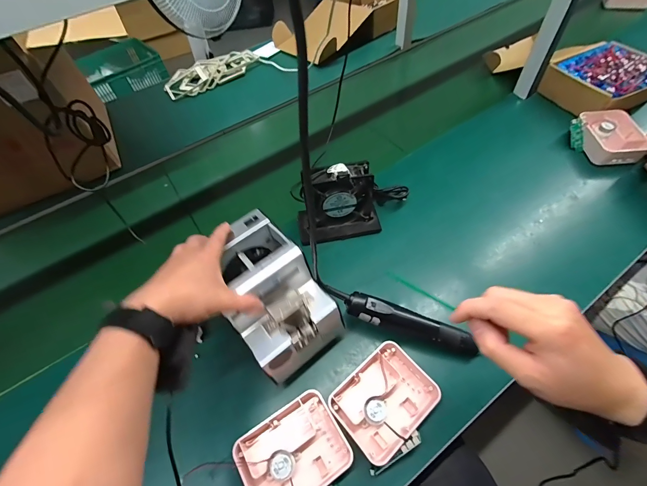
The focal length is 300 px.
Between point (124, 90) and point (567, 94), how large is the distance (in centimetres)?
228.6

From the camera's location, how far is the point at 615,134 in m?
0.638

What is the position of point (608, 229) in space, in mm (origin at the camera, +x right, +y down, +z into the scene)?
(528, -26, 557)

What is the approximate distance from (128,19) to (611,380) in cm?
269.6

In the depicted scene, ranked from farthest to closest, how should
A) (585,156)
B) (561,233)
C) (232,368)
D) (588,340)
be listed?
(585,156), (561,233), (232,368), (588,340)

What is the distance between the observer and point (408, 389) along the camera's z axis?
0.433 meters

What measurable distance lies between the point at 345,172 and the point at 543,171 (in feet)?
1.570

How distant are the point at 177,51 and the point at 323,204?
2.315 m

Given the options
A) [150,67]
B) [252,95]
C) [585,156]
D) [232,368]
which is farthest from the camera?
[150,67]

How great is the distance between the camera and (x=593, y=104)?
2.256 ft

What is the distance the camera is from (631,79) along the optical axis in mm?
678

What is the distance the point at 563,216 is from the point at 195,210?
760 mm

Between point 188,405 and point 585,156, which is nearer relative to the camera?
point 188,405

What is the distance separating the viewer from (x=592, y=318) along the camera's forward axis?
70.5 centimetres

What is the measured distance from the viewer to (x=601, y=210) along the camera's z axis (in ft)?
1.892

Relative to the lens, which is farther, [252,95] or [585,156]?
[252,95]

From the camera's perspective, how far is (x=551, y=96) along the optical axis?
0.772m

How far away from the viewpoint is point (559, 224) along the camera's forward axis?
0.573 m

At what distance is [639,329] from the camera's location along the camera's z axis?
65.0 centimetres

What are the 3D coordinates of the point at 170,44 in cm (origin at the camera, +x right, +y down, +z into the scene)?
(-107.6, -139.1, 210.9)

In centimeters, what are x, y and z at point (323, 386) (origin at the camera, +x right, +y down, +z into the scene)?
(0.0, 21.2, 44.5)

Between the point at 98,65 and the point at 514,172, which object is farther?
the point at 98,65

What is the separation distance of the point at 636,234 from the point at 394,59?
85.5cm
